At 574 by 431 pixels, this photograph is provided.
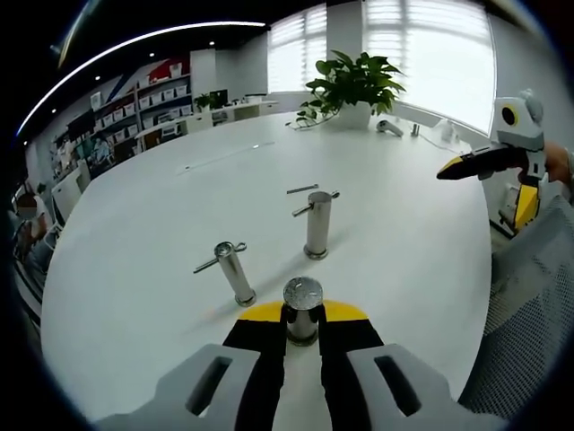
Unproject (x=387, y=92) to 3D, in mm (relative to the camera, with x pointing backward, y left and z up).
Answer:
(-618, -375, 540)

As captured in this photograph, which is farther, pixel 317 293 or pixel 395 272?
pixel 395 272

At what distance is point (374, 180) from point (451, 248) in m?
0.183

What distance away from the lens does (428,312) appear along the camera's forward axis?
12.6cm

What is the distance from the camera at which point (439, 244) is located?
19.2cm

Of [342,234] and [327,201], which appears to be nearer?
[327,201]

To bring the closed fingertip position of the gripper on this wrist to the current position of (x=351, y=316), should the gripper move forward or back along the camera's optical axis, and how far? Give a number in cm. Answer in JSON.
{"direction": "back", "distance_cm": 2.9}

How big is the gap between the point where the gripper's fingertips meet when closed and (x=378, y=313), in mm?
68

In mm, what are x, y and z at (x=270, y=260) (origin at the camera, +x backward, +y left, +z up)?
(-182, 29, -41)

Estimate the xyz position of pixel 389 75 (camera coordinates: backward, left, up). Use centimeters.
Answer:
(-53.9, -36.5, 57.8)

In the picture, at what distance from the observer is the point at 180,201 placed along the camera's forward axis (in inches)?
10.73

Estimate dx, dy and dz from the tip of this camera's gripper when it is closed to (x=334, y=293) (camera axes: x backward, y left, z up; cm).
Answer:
(-3.7, -2.7, -0.5)

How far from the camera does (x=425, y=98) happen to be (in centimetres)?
149.0

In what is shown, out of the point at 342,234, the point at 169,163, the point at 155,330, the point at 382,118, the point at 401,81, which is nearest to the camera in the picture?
the point at 155,330

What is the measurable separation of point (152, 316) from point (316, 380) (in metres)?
0.151

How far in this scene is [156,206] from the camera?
265 mm

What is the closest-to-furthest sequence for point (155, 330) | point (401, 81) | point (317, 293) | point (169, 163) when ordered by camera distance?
point (317, 293)
point (155, 330)
point (169, 163)
point (401, 81)

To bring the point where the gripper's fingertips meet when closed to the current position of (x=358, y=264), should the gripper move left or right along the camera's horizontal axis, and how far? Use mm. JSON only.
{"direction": "right", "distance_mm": 54}

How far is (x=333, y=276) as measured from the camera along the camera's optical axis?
167 mm

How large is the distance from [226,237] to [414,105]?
2448 mm

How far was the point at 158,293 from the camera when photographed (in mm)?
140

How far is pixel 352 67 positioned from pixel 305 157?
559 mm

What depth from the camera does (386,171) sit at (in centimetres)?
36.1

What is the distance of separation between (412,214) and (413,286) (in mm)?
128

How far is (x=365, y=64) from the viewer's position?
0.546 metres

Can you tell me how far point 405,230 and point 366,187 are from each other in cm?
11.2

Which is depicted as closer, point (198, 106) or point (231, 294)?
point (231, 294)
